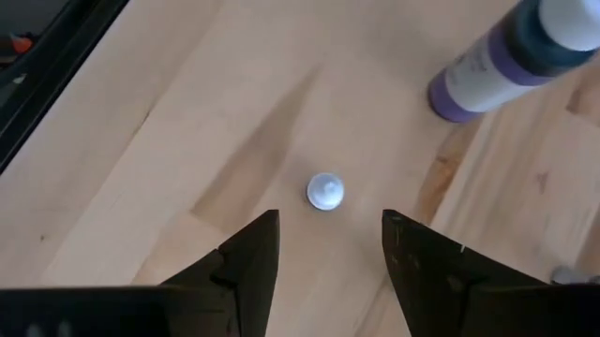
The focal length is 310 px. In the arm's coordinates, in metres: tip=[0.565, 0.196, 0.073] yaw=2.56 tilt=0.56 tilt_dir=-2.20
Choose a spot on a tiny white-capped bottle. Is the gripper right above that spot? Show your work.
Tiny white-capped bottle: pixel (326, 191)
Spot straight below the gripper: (320, 224)
Error right in the image ≈ 0.000 m
Error up in the image ≈ 0.014 m
Image right, in the arm's axes = (cos(yaw), sin(yaw)) = (cos(2.56), sin(2.56)) = (-0.836, 0.549)
Image up, in the arm's axes = (-sin(yaw), cos(yaw)) = (-0.549, -0.836)
Move = error right × image right + error up × image up = 0.000 × (-0.836, 0.549) + 0.014 × (-0.549, -0.836) = (-0.008, -0.012) m
New position = tip + move = (0.565, 0.196) + (-0.008, -0.012) = (0.557, 0.184) m
Length of the move = √((-0.008)² + (-0.012)²) = 0.014 m
Lined up (within 0.02 m)? 0.014 < 0.02, so yes
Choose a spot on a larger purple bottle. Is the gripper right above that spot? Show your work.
Larger purple bottle: pixel (497, 65)
Spot straight below the gripper: (320, 224)
Error right in the image ≈ 0.072 m
Error up in the image ≈ 0.067 m
Image right, in the arm's axes = (cos(yaw), sin(yaw)) = (cos(2.56), sin(2.56)) = (-0.836, 0.549)
Image up, in the arm's axes = (-sin(yaw), cos(yaw)) = (-0.549, -0.836)
Move = error right × image right + error up × image up = 0.072 × (-0.836, 0.549) + 0.067 × (-0.549, -0.836) = (-0.097, -0.016) m
New position = tip + move = (0.565, 0.196) + (-0.097, -0.016) = (0.468, 0.180) m
Length of the move = √((-0.097)² + (-0.016)²) = 0.098 m
Lined up (within 0.02 m)? 0.098 ≥ 0.02, so no
